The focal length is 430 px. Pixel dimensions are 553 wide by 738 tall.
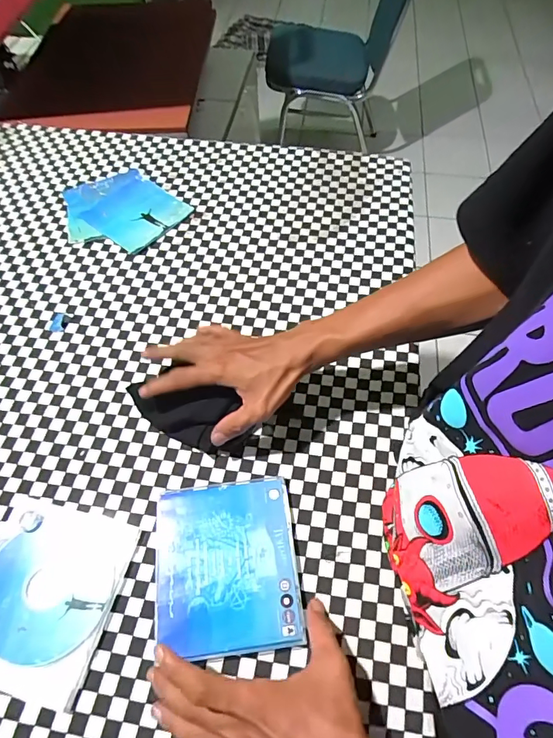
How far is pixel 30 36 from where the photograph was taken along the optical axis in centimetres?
154.0

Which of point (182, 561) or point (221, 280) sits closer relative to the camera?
point (182, 561)

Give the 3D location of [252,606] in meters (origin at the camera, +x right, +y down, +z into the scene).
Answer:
(-0.021, 0.201, 0.366)

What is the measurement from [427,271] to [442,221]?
5.887 feet

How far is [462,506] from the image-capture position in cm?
24.3

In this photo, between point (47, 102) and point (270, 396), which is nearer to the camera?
point (270, 396)

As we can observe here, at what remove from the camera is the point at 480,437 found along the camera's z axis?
239mm

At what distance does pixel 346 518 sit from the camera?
41.1 cm

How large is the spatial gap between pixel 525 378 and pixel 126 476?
37.4 cm

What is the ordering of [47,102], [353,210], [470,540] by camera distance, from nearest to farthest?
[470,540]
[353,210]
[47,102]

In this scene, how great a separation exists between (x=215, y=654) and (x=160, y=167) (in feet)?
2.232

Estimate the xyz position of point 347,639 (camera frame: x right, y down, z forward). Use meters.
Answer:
(0.059, 0.226, 0.361)

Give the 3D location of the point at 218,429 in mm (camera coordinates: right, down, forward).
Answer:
(-56, 58, 416)

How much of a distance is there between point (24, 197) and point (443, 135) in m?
2.503

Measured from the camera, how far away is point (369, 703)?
1.106 ft

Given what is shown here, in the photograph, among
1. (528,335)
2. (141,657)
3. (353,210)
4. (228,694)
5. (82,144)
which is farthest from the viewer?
(82,144)

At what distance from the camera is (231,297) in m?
0.559

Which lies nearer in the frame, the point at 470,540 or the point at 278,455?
the point at 470,540

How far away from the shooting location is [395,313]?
37.5cm

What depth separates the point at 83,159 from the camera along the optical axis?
0.722m

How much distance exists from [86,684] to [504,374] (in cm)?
38.9

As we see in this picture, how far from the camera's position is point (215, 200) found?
660mm

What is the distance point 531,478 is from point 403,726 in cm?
25.2
